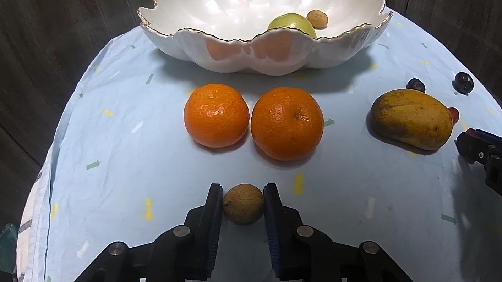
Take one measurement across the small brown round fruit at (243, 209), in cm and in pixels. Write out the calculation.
True size ≈ 2.3 cm
Endpoints: (243, 183), (243, 225)
Apparent size = 225 − 183 = 42 px
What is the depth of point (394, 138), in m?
0.133
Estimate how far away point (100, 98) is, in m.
0.206
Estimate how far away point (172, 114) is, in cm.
17.9
